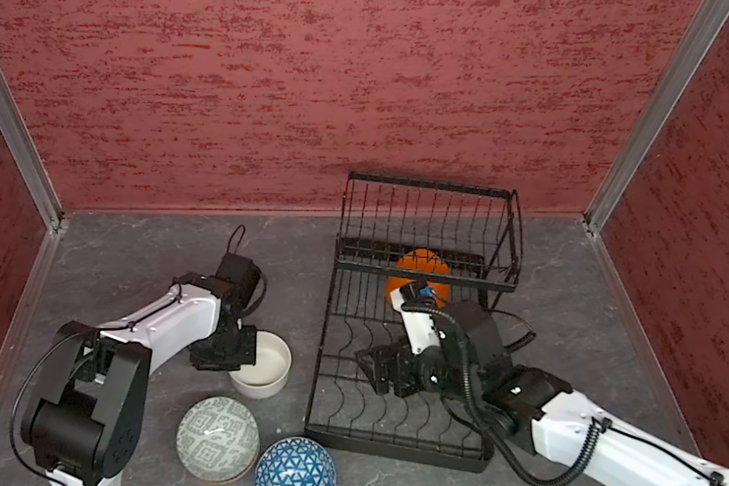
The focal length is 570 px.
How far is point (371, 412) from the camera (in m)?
0.930
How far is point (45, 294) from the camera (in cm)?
112.3
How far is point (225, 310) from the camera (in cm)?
73.1
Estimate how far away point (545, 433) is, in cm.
56.7
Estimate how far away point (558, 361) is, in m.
1.022
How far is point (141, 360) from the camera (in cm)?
51.9
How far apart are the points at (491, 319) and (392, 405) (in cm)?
36.7
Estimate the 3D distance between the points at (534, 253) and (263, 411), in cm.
65.3
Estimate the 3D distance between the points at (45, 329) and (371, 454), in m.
0.633
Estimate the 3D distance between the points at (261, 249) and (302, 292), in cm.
14.8
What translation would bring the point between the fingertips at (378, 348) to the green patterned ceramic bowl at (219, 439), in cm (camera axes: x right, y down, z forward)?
-23.9, 14.4, 2.9
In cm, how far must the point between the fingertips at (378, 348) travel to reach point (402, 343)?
8.5
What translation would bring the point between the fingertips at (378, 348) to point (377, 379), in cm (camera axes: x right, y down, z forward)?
-1.4, 2.9, -9.2
